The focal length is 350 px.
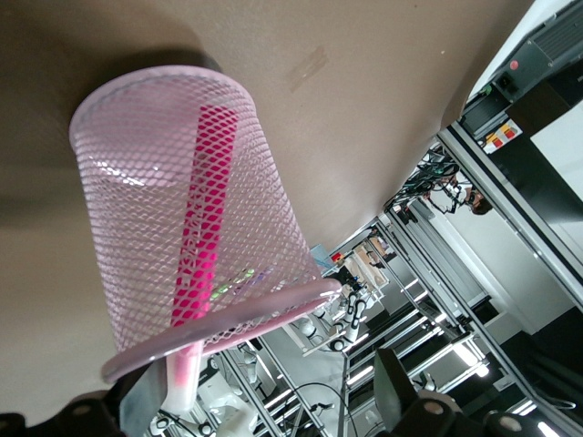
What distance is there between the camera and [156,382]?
5.44 inches

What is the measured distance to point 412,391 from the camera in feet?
0.378

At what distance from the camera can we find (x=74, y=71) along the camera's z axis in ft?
0.393

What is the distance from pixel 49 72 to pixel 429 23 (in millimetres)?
252

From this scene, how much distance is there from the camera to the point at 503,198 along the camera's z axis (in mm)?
667

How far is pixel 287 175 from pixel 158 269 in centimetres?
25.4

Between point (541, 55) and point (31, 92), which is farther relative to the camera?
point (541, 55)

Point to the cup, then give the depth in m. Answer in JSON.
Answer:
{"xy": [137, 173], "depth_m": 0.130}

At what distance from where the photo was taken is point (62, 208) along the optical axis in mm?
182

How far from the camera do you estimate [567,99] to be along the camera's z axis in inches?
23.67

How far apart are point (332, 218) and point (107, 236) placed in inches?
30.60

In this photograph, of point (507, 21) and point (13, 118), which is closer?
point (13, 118)

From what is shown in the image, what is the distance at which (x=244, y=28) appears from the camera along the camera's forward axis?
0.494 ft

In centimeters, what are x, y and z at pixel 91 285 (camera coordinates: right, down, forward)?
(-16.9, 5.2, 29.2)

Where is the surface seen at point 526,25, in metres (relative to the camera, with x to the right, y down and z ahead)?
(0.321, -0.272, 0.483)

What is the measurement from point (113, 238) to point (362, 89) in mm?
235

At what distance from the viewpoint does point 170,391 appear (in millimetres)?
149

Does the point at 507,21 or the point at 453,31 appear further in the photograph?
the point at 507,21

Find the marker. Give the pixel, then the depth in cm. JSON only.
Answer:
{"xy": [205, 218], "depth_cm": 12.6}
